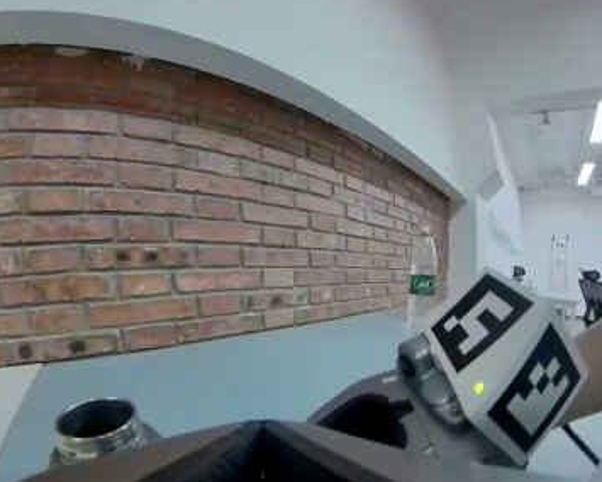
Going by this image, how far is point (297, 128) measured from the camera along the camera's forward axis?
80.4 centimetres

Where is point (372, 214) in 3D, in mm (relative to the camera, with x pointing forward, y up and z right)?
(1043, 109, 283)

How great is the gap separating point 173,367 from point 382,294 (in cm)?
89.6

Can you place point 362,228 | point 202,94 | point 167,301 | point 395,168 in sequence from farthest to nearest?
point 395,168
point 362,228
point 202,94
point 167,301

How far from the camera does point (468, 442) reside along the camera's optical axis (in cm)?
9.6

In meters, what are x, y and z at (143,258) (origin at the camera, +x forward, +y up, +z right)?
(0.472, -0.026, -0.324)

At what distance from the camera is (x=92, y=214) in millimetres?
413

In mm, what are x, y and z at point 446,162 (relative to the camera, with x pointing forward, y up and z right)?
(1349, 446, 784)

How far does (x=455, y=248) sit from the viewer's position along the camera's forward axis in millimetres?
1644

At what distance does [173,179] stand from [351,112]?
56.0cm

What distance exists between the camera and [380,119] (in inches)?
34.87

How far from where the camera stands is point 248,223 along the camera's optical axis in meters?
0.656

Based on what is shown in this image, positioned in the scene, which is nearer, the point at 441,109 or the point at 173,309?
the point at 173,309

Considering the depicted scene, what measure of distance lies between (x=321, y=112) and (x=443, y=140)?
0.917m

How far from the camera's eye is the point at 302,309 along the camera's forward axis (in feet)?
2.489

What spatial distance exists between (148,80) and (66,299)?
0.516m

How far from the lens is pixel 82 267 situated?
1.273ft

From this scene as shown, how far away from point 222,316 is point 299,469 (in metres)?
0.558

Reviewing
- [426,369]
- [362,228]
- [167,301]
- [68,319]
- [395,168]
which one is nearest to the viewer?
[426,369]

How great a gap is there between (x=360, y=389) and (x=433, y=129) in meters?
1.404

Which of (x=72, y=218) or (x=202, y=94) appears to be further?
(x=202, y=94)

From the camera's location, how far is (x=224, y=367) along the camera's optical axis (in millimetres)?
414
